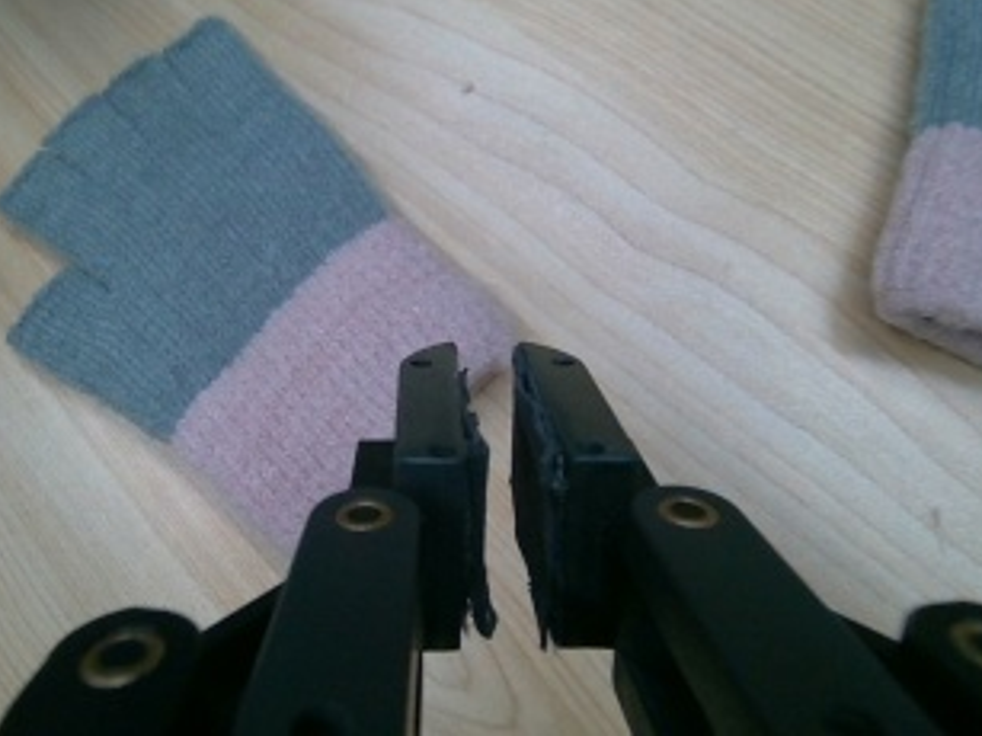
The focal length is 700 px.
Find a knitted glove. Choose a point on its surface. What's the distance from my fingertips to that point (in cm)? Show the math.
Where the fingertips would meet: pixel (481, 405), depth ≈ 11.2 cm
Knitted glove: pixel (241, 302), depth ≈ 18.2 cm
Forward = object depth - fingertip depth = 18.2 - 11.2 = 7.0 cm
Right of the fingertips ≈ -5.7 cm
Down from the fingertips ≈ -2.2 cm
Distance = √(forward² + right² + down²) = √(7.0² + (-5.7)² + (-2.2)²) = 9.3 cm
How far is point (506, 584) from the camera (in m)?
0.167
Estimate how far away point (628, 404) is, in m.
0.176
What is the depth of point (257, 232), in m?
0.189
